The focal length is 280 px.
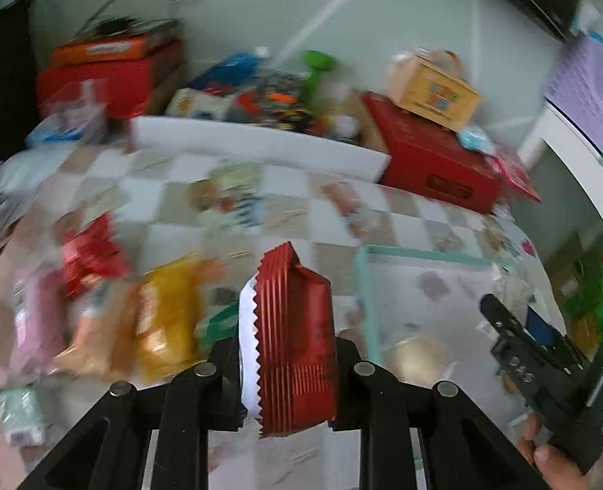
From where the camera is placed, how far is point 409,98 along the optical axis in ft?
1.773

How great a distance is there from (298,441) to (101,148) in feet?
1.470

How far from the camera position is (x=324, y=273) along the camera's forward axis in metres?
0.305

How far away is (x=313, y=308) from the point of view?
0.266 feet

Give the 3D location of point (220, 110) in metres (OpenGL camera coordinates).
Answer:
(-0.145, 0.249, -0.454)

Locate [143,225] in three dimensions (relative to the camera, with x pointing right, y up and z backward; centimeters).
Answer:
(-17.4, 2.2, -27.3)

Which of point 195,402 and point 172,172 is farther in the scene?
point 172,172

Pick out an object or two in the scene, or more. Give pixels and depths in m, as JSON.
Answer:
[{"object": "glossy red ribbed snack packet", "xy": [298, 342], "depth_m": 0.076}]

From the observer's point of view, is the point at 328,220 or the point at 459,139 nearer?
the point at 328,220

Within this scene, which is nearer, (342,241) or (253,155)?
(342,241)

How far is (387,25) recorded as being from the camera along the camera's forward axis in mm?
474

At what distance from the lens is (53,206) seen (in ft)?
0.793

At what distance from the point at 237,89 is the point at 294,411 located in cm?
59.9

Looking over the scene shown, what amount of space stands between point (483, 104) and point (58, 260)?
999 millimetres

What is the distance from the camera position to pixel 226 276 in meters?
0.270

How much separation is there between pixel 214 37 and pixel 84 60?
0.990 ft

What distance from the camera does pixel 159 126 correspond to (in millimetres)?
351

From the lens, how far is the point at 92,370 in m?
0.147
